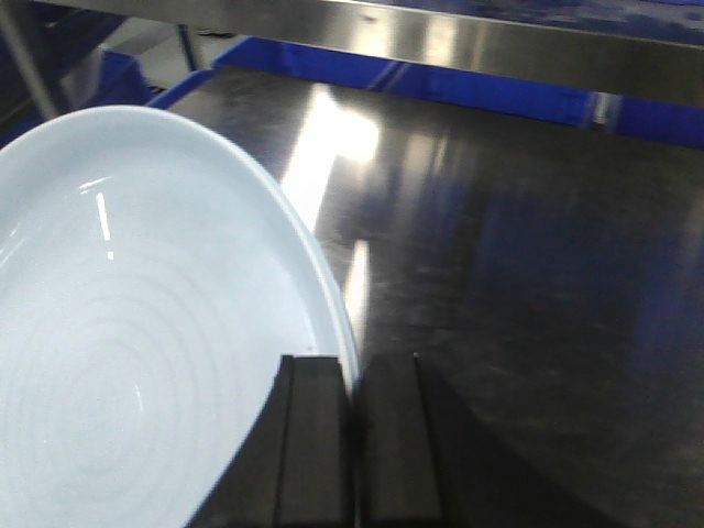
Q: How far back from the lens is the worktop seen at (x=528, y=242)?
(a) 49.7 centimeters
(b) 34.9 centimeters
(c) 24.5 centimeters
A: (a) 49.7 centimeters
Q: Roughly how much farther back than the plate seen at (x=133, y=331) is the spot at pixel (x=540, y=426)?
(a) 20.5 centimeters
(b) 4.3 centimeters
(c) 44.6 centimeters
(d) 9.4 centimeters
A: (a) 20.5 centimeters
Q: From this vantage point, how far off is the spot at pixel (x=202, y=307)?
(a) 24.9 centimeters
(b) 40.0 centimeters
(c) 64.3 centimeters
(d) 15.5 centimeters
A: (d) 15.5 centimeters
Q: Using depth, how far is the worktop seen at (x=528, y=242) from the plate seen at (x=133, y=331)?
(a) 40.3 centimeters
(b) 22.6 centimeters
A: (a) 40.3 centimeters
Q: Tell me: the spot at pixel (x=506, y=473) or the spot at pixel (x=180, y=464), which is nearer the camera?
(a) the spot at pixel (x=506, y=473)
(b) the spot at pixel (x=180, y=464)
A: (a) the spot at pixel (x=506, y=473)
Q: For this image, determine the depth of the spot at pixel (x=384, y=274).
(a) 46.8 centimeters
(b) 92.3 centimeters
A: (a) 46.8 centimeters
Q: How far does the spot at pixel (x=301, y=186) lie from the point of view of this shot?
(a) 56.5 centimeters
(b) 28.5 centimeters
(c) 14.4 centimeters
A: (a) 56.5 centimeters
